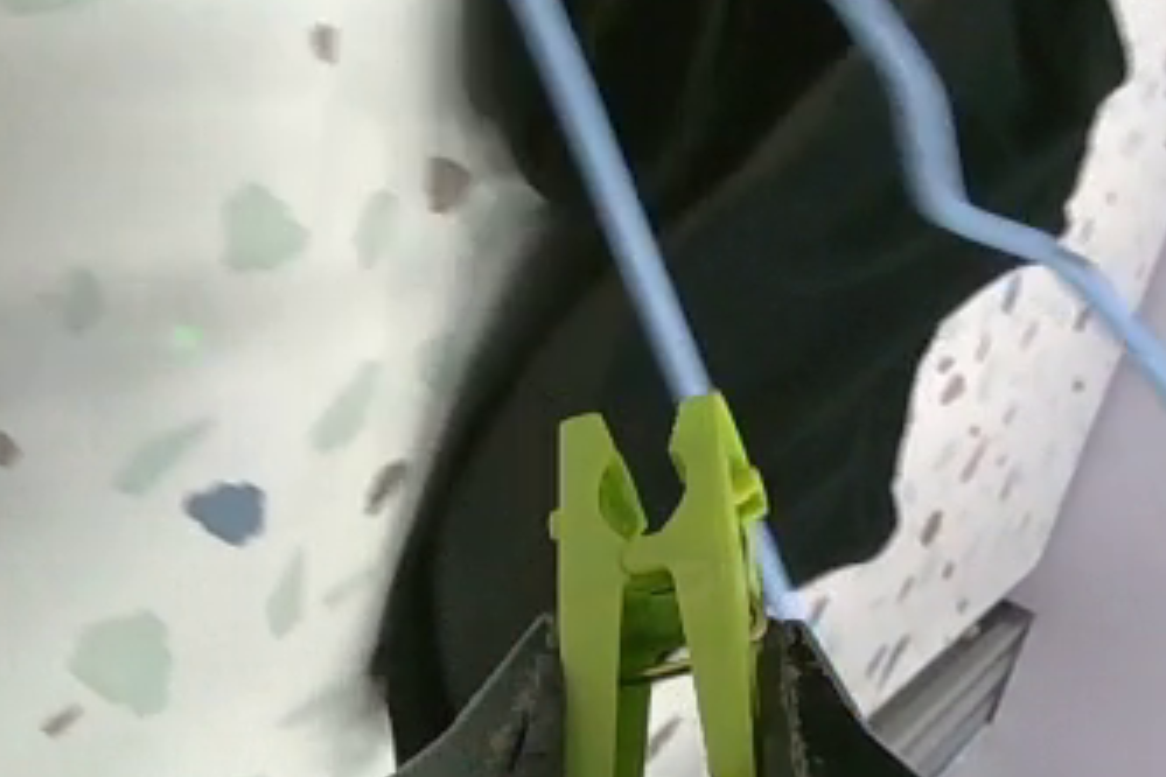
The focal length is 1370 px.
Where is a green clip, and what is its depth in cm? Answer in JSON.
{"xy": [660, 589], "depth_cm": 13.1}
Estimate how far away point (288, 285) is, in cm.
18.6
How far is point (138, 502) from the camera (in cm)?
17.8
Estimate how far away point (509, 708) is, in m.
0.11
